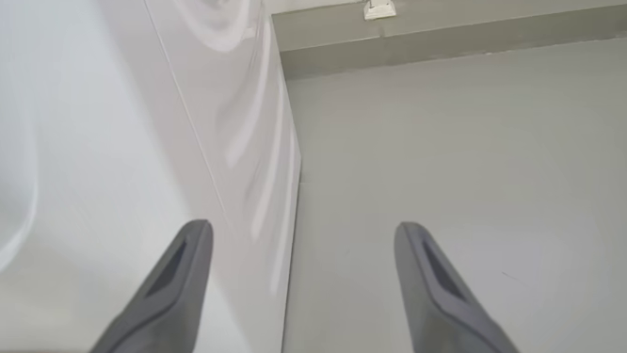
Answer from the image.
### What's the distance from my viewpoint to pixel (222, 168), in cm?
Somewhere near 38.6 cm.

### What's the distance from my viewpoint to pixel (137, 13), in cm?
Somewhere near 26.7 cm.

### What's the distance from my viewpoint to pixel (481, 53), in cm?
Somewhere near 103.3 cm.

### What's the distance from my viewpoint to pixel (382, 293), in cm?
Somewhere near 58.4 cm.

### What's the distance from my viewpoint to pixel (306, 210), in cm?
Somewhere near 73.3 cm.

